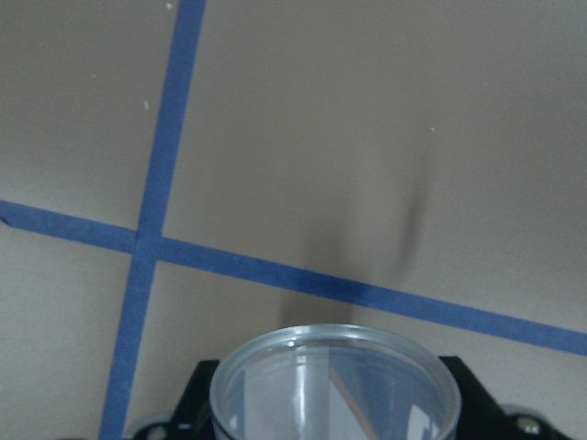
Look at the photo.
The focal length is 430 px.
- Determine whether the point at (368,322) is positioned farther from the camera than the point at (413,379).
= Yes
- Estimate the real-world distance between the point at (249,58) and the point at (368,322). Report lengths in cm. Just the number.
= 12.2
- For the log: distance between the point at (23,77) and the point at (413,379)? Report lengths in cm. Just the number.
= 19.1
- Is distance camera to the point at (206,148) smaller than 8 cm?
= No
